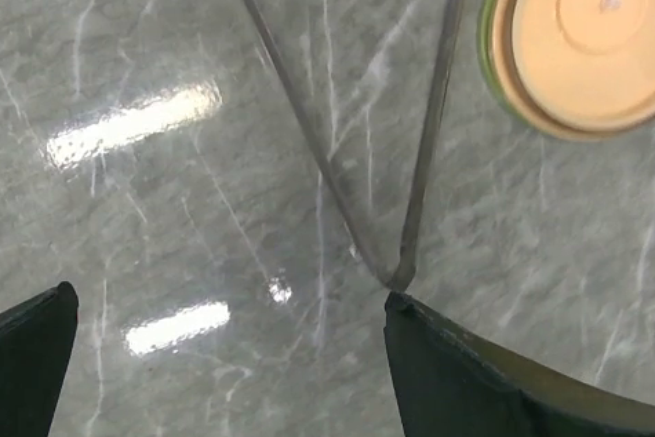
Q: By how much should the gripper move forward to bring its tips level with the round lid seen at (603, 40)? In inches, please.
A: 7.1 in forward.
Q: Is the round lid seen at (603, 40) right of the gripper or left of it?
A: Hmm, right.
